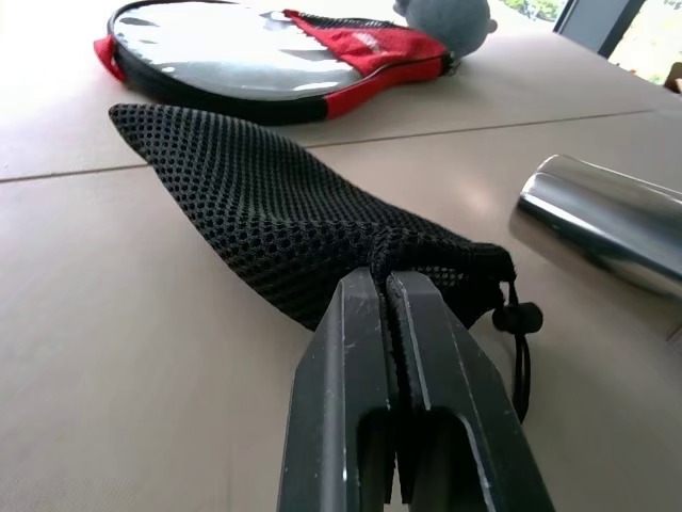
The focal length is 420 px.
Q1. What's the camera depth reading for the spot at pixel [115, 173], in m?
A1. 0.195 m.

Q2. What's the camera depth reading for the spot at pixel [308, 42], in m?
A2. 0.328 m.

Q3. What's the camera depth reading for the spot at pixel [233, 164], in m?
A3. 0.162 m.

